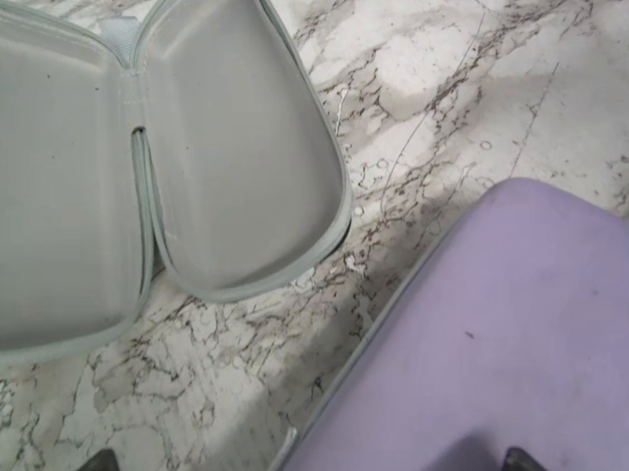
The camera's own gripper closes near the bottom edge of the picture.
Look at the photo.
Measured at the fingertips, my distance to the closed lavender zippered umbrella sleeve near (517, 350) is six centimetres.
